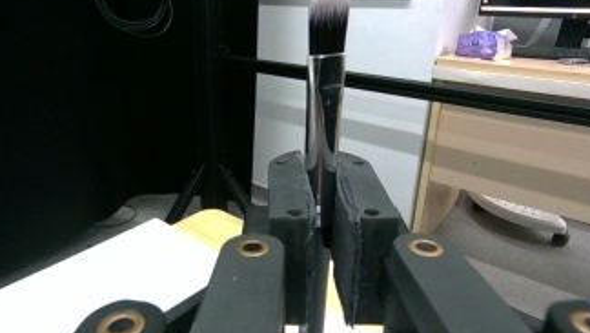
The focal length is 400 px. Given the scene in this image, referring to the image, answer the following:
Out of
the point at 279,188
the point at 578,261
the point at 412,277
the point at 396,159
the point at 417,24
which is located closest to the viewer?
the point at 412,277

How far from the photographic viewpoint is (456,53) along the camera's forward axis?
1280 mm

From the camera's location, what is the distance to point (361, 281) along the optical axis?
81 mm

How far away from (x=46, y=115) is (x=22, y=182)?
227mm

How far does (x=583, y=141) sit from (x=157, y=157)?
1.450m

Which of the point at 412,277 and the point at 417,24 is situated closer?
the point at 412,277

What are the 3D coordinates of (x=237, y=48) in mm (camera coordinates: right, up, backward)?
(-208, 428, -1419)

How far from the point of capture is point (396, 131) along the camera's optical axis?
4.533 feet

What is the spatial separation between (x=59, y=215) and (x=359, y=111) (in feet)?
3.690

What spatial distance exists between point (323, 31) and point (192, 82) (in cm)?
163.0

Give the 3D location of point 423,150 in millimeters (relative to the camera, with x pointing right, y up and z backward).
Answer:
(432, 56, -1346)

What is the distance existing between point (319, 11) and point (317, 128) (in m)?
0.026

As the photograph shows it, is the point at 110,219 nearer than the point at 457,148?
No

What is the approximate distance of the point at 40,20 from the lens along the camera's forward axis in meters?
1.140

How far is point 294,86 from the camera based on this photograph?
157.9 centimetres

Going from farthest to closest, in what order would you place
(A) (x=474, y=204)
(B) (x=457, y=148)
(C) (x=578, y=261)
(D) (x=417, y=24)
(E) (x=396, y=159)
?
(A) (x=474, y=204) → (C) (x=578, y=261) → (E) (x=396, y=159) → (B) (x=457, y=148) → (D) (x=417, y=24)

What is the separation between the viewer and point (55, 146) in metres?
1.274

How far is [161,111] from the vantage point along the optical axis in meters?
1.565

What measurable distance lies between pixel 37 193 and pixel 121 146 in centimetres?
32.2

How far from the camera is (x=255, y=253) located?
0.069 m

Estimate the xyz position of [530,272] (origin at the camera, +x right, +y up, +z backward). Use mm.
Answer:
(847, -380, -1445)

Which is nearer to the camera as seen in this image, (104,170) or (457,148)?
(457,148)

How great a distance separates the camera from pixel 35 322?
35.5 centimetres
